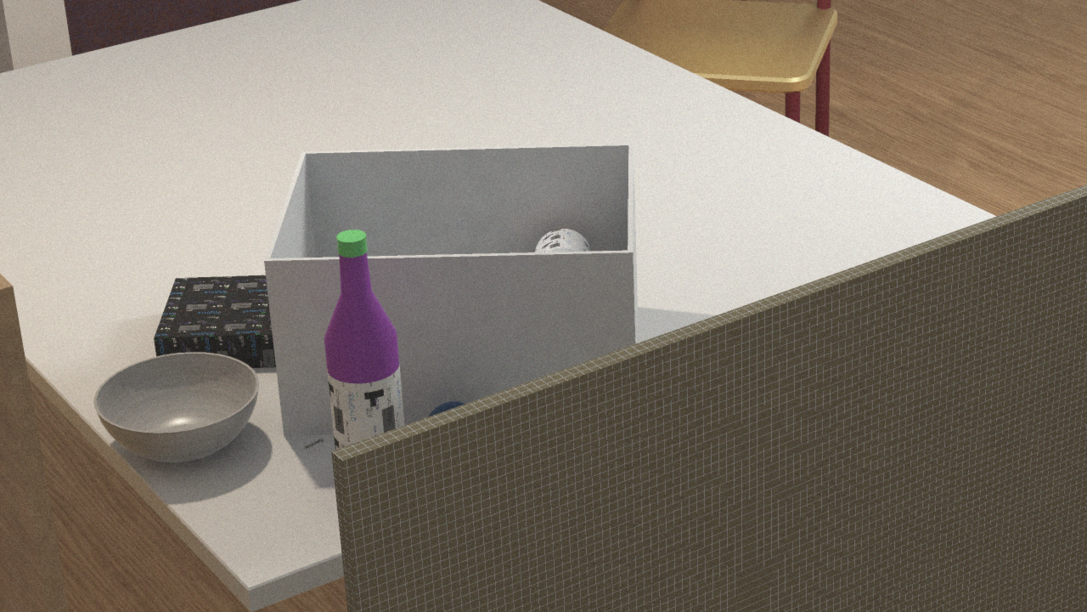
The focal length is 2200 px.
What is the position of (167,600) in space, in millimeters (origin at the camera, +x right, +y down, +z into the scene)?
(-588, 460, 3437)

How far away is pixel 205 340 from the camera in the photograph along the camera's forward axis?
261.4 centimetres

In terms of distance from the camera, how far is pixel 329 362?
228.3 cm

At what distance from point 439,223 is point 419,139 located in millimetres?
578

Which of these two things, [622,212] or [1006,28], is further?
[1006,28]

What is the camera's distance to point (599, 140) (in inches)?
126.22

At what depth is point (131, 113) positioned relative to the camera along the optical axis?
338.2 cm

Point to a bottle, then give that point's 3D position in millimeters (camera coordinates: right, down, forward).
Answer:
[361, 353], at (-187, 48, 2258)

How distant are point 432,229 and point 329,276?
1.040 feet

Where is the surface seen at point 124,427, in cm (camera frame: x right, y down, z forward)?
(-45.4, 13.1, 238.1)

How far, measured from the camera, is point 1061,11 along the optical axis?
18.455 ft

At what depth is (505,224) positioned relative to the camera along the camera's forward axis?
105.45 inches

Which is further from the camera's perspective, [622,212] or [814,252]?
[814,252]

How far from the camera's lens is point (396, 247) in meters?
2.698

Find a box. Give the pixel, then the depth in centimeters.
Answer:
[218, 319], 264.9 centimeters

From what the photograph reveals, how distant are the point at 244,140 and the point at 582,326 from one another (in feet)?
3.357

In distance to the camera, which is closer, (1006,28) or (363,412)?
(363,412)

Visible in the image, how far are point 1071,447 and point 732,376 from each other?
53.0 cm

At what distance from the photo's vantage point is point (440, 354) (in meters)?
2.429
